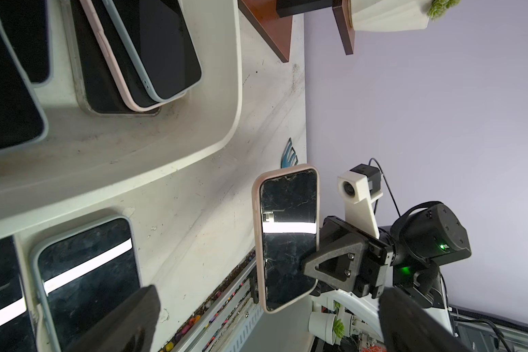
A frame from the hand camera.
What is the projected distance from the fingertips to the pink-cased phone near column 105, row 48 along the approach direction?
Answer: 0.148 meters or so.
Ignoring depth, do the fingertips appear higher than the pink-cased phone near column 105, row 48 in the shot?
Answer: No.
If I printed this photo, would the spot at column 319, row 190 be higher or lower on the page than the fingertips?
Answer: The spot at column 319, row 190 is higher in the photo.
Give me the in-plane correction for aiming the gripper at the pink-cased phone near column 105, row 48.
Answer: The offset is 0.137 meters left and 0.086 meters up.
